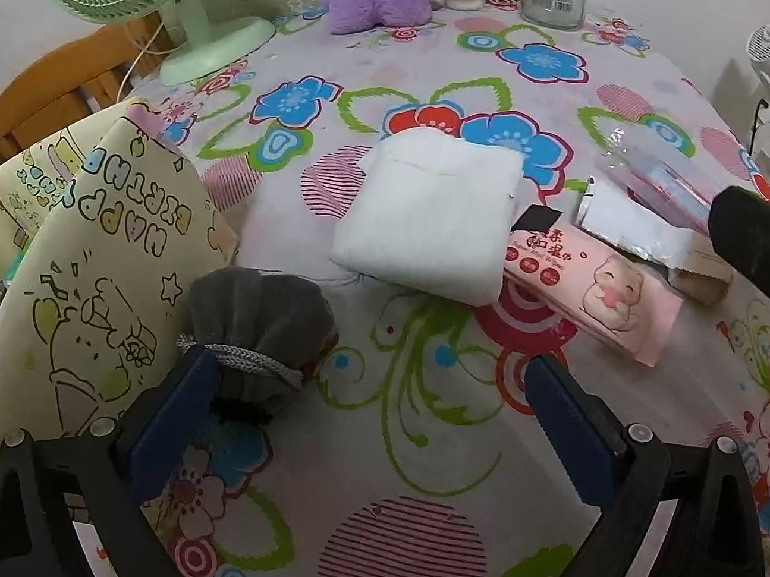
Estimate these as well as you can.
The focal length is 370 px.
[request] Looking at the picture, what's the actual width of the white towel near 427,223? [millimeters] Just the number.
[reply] 66
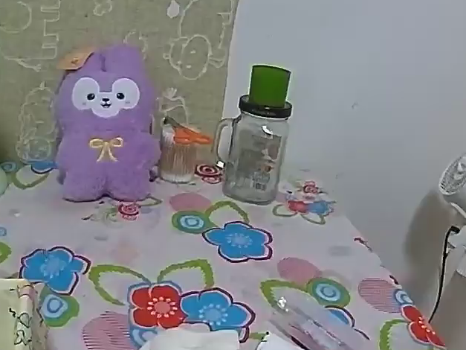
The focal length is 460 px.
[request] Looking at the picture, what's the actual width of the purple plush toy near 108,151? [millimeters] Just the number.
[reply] 124
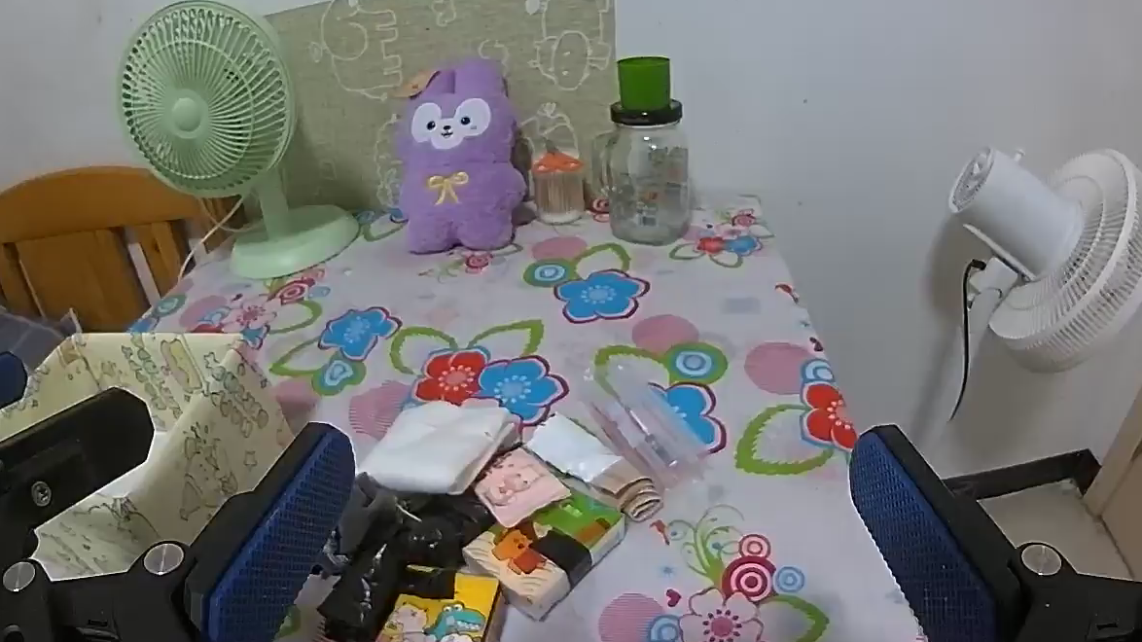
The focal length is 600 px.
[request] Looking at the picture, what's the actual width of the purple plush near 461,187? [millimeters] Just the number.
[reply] 124
